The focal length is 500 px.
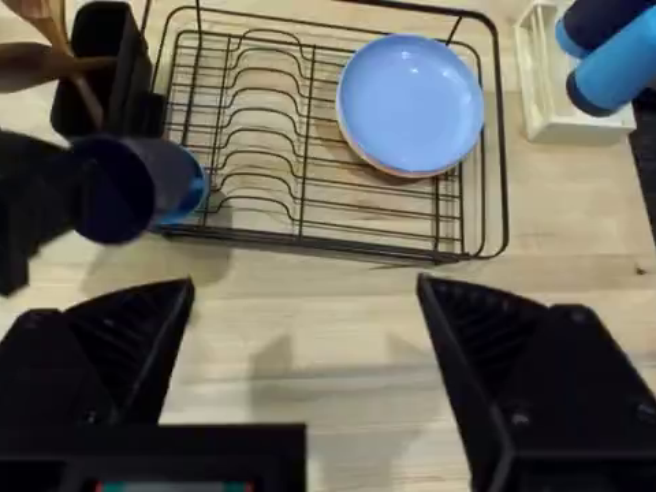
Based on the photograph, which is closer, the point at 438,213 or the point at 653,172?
the point at 438,213

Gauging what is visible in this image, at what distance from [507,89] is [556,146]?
0.100 m

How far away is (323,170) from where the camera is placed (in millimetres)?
610

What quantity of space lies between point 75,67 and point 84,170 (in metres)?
0.201

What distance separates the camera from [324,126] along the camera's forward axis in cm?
62.6

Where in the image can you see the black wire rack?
[265, 123]

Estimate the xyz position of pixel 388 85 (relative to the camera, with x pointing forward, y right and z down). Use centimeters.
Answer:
(60.9, 7.3, -19.5)

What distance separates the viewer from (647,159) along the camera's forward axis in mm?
1733

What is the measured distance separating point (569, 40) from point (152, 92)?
0.510m

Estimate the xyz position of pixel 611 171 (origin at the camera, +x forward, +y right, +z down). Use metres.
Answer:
(0.674, 0.369, -0.098)

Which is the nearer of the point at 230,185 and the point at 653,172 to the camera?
the point at 230,185

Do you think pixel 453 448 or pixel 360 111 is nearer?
pixel 453 448

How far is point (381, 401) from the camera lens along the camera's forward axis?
550 millimetres

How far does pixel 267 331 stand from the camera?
550mm

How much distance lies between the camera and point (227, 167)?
592 mm

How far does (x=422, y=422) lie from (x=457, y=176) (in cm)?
29.6

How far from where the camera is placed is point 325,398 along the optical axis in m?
0.541

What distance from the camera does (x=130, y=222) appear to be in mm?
332
